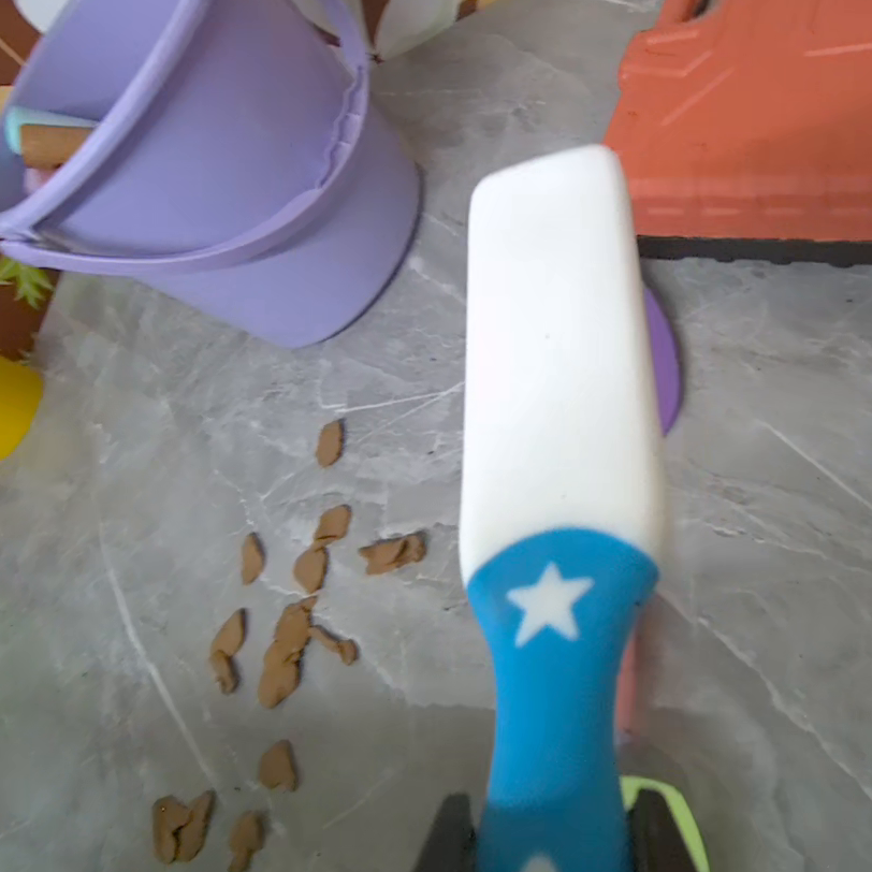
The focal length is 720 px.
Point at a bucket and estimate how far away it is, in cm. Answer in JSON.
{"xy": [234, 191], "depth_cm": 36.9}
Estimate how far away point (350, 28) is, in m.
0.418
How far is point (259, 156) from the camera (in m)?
0.369
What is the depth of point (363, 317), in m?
0.473
